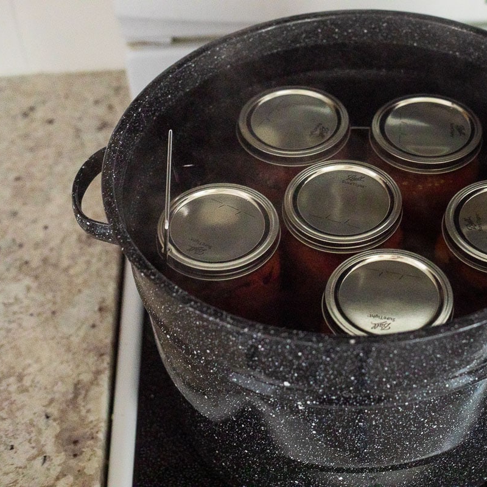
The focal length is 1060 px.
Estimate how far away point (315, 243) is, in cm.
77.2
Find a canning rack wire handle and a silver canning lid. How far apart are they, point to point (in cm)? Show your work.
Canning rack wire handle: at (168, 196), depth ≈ 77.4 cm
Silver canning lid: at (386, 294), depth ≈ 73.9 cm
Difference in the image plane ≈ 17.4 cm
Depth difference = 77.4 − 73.9 = 3.5 cm
Distance = √(difference in the image plane² + depth difference²) = √(17.4² + 3.5²) = 17.7 cm
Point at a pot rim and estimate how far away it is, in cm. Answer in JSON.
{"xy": [390, 338], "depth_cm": 63.1}
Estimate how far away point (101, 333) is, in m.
0.889
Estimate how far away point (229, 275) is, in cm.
74.3
